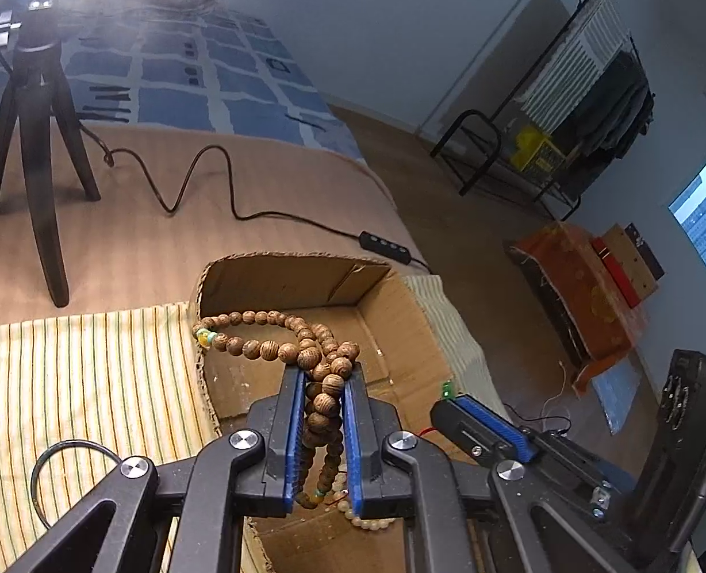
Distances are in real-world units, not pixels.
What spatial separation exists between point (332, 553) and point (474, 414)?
13.1 cm

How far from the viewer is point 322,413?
107 millimetres

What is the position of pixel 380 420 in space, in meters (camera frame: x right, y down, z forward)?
(0.008, 0.036, 0.091)

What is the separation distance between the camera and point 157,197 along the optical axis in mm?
294

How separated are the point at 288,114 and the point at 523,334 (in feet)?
3.61

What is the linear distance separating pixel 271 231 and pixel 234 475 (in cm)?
30.1

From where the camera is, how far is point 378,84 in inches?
63.07

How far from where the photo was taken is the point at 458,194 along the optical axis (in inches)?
65.84

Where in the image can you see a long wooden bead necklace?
[273, 341]

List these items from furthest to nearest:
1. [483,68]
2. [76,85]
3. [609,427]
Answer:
[483,68]
[609,427]
[76,85]

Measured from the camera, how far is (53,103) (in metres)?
0.14

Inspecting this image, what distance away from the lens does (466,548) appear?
4.7cm

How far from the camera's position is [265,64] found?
0.71 m

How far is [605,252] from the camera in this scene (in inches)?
57.90

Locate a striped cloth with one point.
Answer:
(4, 378)

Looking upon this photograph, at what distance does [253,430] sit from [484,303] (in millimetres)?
1202

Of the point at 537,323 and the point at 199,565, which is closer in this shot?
the point at 199,565

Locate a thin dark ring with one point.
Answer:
(75, 470)

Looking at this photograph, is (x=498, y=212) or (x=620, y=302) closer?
(x=620, y=302)

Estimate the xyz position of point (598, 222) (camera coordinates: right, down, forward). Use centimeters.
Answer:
(200.2, -50.4, 233.3)
